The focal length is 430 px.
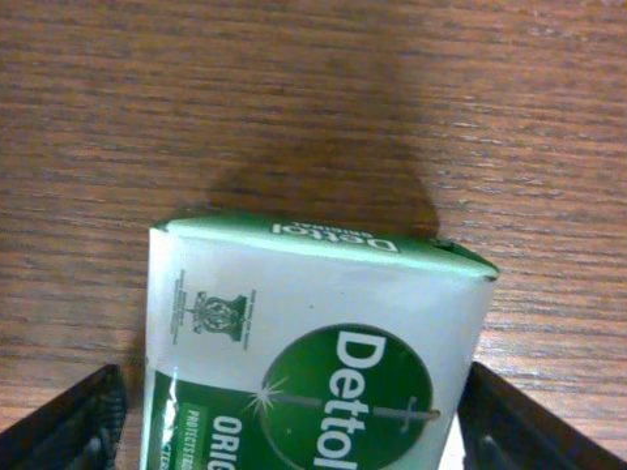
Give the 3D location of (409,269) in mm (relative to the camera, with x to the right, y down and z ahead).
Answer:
(15, 5, 66)

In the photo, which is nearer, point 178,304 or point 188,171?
point 178,304

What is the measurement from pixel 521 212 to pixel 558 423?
0.043m

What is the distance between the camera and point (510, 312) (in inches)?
3.91

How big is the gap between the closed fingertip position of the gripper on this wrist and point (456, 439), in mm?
46

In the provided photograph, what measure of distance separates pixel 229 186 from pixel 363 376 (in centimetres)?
4.6

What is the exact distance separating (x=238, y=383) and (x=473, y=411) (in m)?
0.050

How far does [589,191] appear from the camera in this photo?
0.095 m

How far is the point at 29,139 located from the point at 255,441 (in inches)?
2.94

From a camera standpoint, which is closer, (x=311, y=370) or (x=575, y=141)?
(x=311, y=370)

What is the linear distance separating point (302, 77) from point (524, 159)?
0.162ft

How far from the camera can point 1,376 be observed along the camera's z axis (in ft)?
0.308

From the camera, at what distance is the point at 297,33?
3.26 inches

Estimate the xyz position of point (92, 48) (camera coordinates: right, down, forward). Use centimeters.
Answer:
(-4.4, -3.7, 8.0)

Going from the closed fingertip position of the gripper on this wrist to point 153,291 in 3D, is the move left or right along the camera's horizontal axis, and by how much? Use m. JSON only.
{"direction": "left", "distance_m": 0.018}

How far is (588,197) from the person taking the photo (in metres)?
0.095

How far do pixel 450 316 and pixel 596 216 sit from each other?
0.168 feet

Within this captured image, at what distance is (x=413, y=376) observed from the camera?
2.72 inches

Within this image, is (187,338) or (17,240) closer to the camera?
(187,338)

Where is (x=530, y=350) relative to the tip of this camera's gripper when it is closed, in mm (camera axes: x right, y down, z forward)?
(58, -8, 7)

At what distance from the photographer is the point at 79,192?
0.283 feet

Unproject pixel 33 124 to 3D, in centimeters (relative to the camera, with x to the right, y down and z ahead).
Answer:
(-5.8, -2.3, 8.3)

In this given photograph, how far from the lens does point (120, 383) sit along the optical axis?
0.301 ft

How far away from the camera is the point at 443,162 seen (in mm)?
91
